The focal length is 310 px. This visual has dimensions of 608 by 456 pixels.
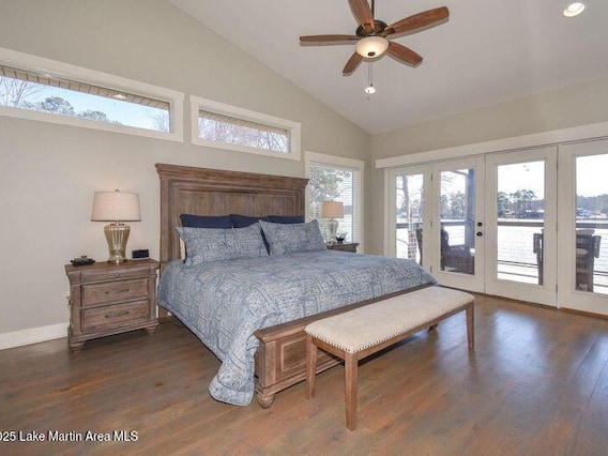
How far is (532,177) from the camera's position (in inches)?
158

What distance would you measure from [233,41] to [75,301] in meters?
3.52

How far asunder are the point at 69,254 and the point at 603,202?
5795 mm

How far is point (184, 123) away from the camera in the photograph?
3810 millimetres

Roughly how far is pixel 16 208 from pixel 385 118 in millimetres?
4926

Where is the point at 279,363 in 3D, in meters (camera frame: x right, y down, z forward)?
(-0.15, 0.86, 1.99)

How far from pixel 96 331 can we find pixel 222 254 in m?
1.24

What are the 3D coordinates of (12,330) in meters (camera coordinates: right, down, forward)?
(-2.60, 0.91, 2.92)

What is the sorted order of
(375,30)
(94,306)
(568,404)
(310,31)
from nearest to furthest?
(568,404) < (375,30) < (94,306) < (310,31)

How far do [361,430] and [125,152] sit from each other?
340 centimetres

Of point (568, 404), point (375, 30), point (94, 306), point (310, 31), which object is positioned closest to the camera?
point (568, 404)

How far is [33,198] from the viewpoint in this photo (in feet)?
9.79

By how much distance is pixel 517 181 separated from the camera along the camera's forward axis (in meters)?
4.14

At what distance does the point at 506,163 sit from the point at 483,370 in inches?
123

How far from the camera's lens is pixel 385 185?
5770 mm

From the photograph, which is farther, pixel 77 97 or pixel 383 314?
pixel 77 97

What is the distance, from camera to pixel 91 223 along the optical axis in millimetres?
3262

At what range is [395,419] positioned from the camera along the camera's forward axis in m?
1.80

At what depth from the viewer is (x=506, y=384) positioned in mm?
2114

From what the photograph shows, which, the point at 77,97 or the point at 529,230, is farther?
the point at 529,230

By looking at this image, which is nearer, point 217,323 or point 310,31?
point 217,323

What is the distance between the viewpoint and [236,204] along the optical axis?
4151mm

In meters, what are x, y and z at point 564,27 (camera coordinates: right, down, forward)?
(2.53, -1.95, 2.91)
